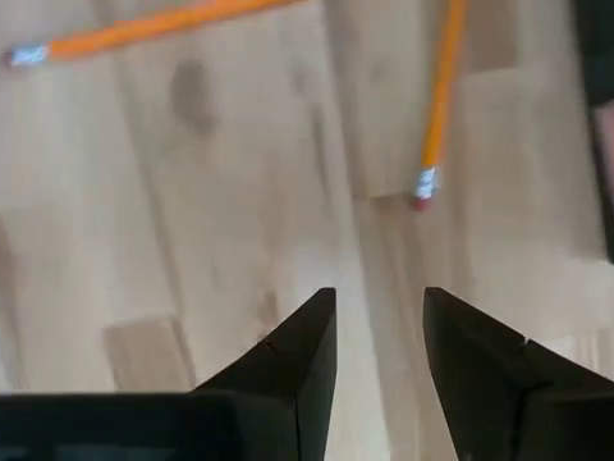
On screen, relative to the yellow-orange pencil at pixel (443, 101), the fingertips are lower.
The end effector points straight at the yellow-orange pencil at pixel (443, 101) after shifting 0.033 m to the right and 0.045 m up.
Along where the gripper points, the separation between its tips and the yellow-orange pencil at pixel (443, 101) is 0.103 m.
